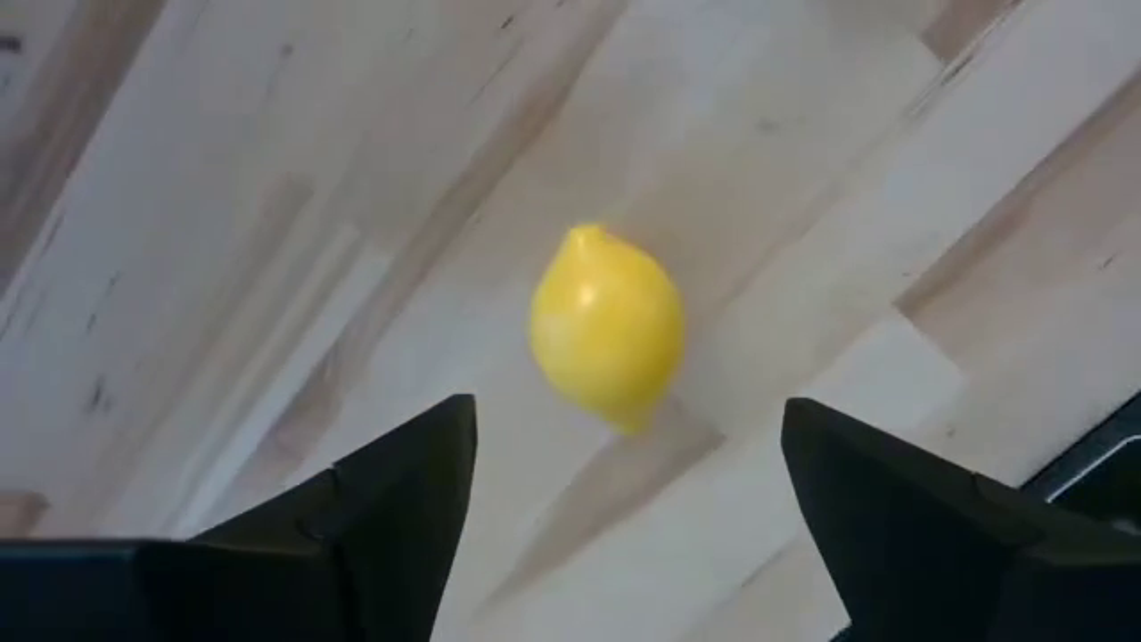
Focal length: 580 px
Quick one: depth of the smooth yellow plastic lemon at (607,329)?
1) 0.492 m
2) 0.269 m
3) 0.080 m
4) 0.147 m
4
will need to grip the smooth yellow plastic lemon at (607,329), how wide is it
1) 0.086 m
2) 0.044 m
2
How far is the wooden tabletop at (234,213) from me, looking through this camera?
1) 0.171 m
2) 0.079 m
1
